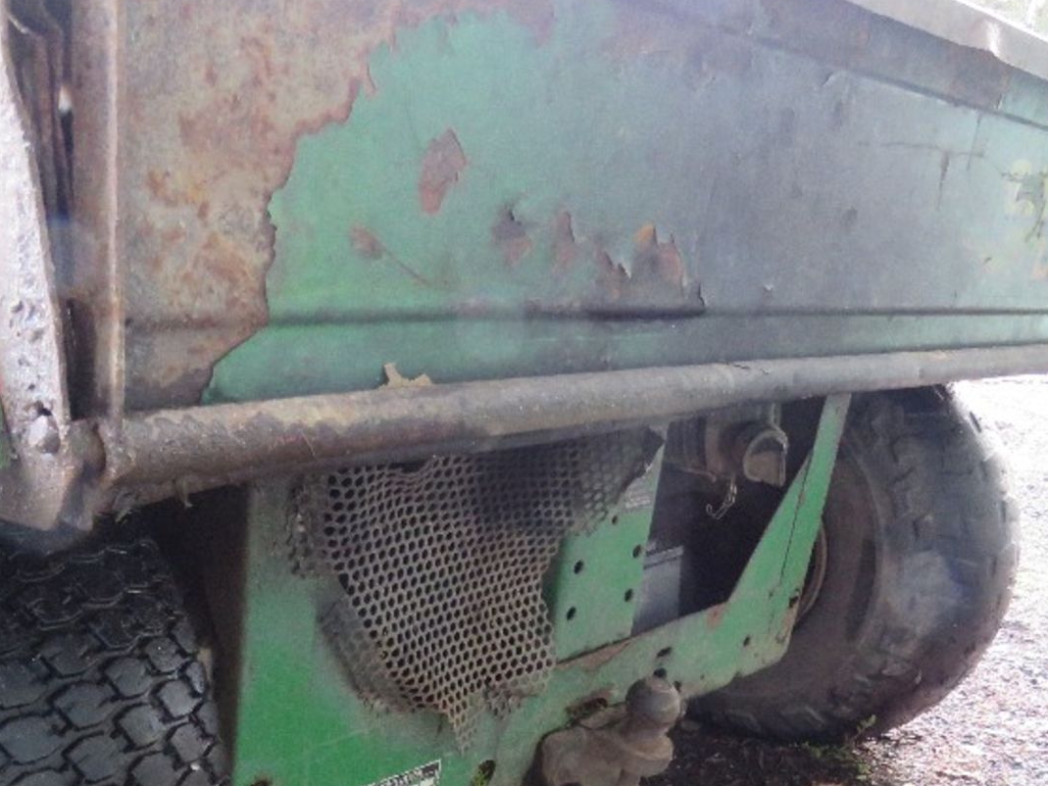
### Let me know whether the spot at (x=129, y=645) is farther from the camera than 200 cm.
No

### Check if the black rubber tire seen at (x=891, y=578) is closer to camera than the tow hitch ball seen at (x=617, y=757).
No

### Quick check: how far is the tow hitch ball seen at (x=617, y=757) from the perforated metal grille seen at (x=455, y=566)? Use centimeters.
39.7 cm

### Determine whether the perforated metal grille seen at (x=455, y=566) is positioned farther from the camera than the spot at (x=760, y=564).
No

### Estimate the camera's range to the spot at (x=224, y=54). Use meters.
1.037 m

